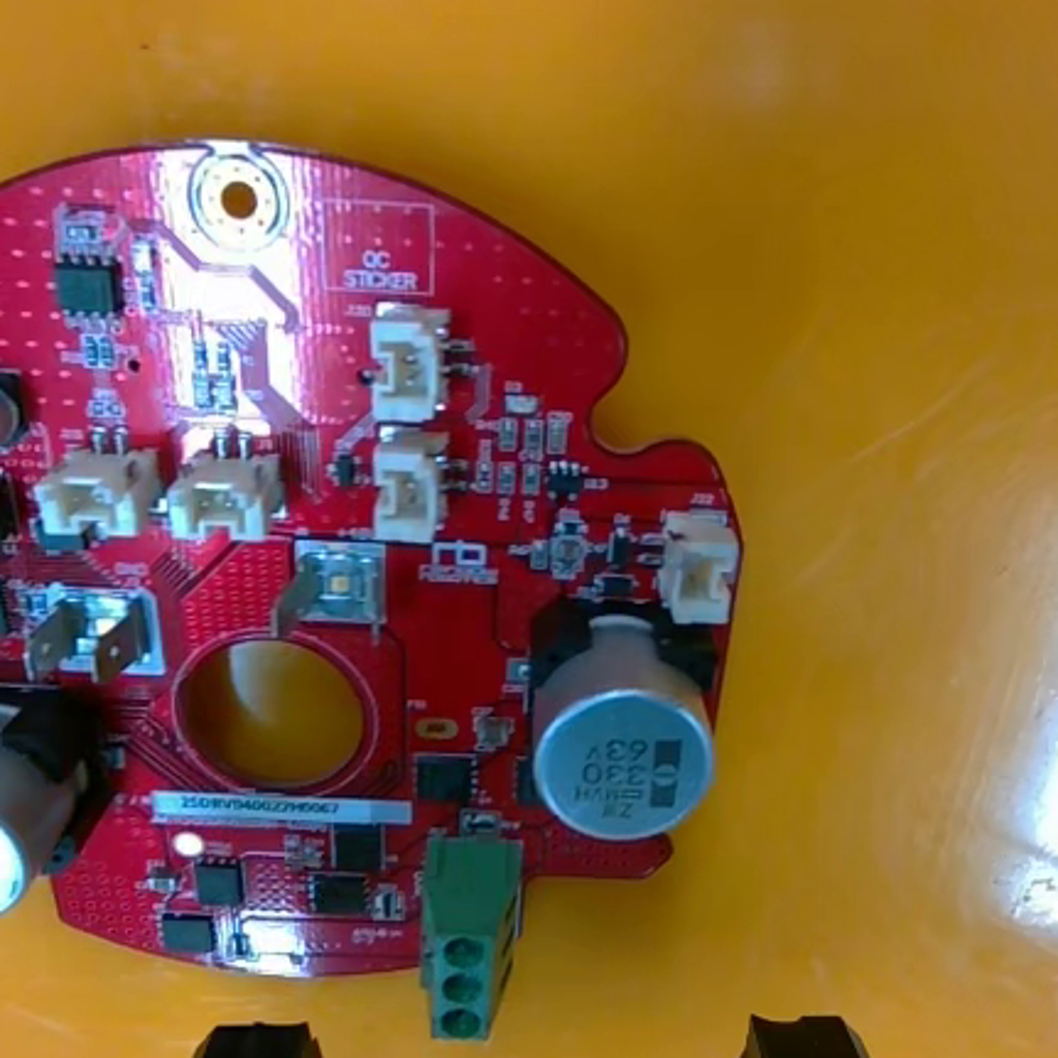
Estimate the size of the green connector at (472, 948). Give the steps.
Real size ≈ 2.0 cm
Edges: (472, 838), (472, 1039)
Size in pixels = 1039 - 838 = 201 px
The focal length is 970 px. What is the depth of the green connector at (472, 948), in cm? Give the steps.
Distance from the camera = focal length × real size / size in pixels = 970 × 2.0 / 201 = 9.7 cm
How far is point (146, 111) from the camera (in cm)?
9.0
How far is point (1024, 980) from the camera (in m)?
0.12
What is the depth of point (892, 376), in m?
0.10
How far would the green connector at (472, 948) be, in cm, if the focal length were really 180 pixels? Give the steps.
Distance from the camera = focal length × real size / size in pixels = 180 × 2.0 / 201 = 1.8 cm
